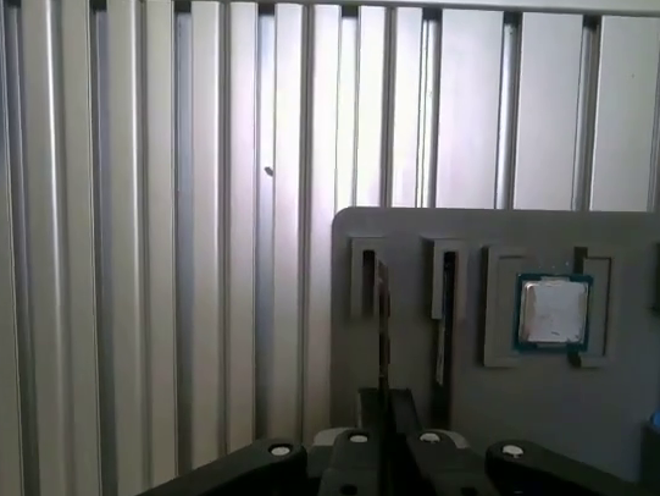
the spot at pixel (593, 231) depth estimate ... 225 mm
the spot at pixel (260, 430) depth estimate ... 243 mm
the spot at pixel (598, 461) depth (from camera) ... 231 mm
